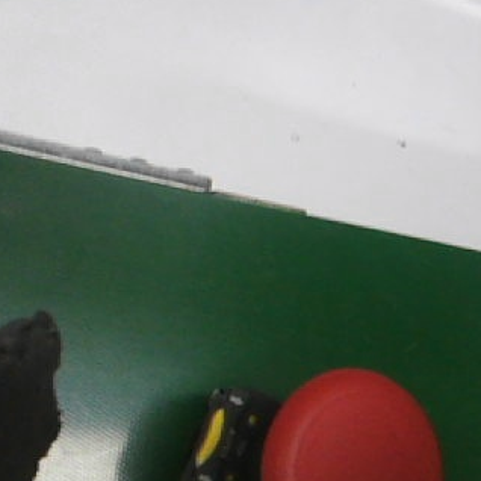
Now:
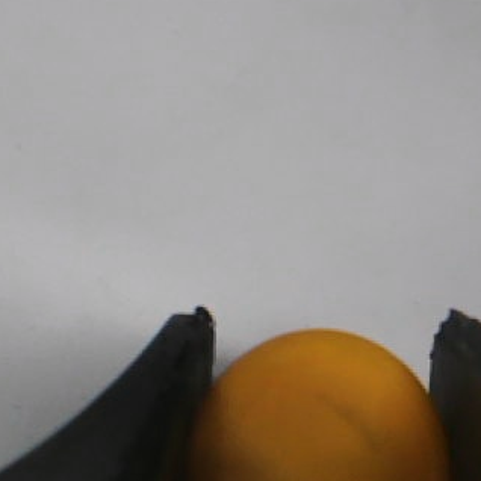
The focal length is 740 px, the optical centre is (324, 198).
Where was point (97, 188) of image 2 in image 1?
out of view
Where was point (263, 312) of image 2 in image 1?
out of view
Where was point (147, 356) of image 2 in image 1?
on the gripper
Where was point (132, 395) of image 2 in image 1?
on the gripper
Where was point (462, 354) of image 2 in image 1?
on the gripper
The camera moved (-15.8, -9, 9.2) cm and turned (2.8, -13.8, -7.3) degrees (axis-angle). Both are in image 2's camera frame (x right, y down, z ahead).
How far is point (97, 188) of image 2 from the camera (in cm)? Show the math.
Same point in image 1: out of view, so can't triangulate
Depth: about 18.4 cm
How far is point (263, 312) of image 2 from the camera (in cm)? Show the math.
Same point in image 1: out of view, so can't triangulate
Depth: about 18.5 cm
